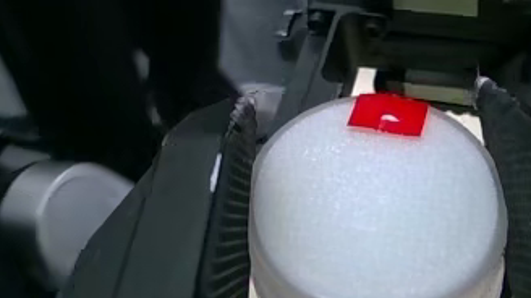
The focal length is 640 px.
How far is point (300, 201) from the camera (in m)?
0.087
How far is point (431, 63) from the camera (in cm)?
15.4
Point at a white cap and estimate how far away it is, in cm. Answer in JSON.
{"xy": [378, 225], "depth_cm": 8.3}
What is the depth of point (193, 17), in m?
0.886
